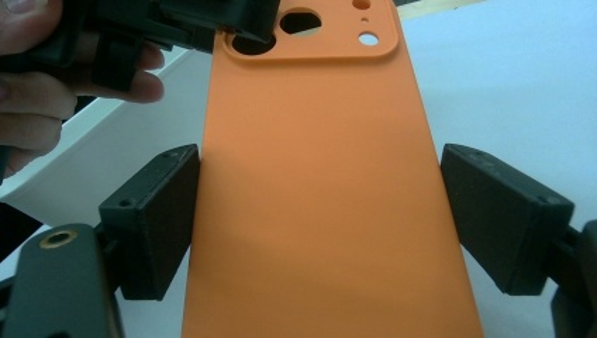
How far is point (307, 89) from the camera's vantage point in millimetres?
95

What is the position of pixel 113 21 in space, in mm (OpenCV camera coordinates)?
(-85, -68, 140)

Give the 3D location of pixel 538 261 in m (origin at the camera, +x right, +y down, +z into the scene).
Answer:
(0.053, 0.020, 0.067)

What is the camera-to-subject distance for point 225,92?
96 mm

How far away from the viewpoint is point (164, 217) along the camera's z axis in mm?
69

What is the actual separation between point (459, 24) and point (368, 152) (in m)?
0.260

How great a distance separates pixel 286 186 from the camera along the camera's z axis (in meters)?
0.085

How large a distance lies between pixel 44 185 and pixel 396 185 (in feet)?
0.767

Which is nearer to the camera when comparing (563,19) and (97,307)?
(97,307)

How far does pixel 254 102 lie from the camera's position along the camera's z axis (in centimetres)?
9.4

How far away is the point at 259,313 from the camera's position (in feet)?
0.239

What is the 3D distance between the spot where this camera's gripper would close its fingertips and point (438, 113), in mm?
138

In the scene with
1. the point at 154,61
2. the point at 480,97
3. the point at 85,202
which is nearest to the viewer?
the point at 154,61

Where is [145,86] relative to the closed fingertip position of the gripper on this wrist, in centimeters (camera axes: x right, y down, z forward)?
(-9.5, -5.6, 6.0)

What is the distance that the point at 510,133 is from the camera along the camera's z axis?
0.170m

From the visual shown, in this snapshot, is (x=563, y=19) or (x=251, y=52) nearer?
(x=251, y=52)

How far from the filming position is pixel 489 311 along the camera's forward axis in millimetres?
117

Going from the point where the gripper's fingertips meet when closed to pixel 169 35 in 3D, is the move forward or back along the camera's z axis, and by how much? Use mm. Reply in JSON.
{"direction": "forward", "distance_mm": 33}

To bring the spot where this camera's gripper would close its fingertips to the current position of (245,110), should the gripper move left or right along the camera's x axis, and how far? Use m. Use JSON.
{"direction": "left", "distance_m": 0.025}

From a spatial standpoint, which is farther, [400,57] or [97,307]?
[400,57]

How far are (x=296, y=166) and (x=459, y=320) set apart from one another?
0.182ft

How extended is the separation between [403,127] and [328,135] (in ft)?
0.074

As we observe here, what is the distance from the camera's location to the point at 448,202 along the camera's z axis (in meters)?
0.086

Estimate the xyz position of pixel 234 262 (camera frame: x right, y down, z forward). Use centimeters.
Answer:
(-1.6, 2.4, 7.8)

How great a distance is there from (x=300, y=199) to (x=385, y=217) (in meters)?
0.023

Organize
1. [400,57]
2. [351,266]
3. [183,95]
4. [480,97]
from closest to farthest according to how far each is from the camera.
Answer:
1. [351,266]
2. [400,57]
3. [480,97]
4. [183,95]

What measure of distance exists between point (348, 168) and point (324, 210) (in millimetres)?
14
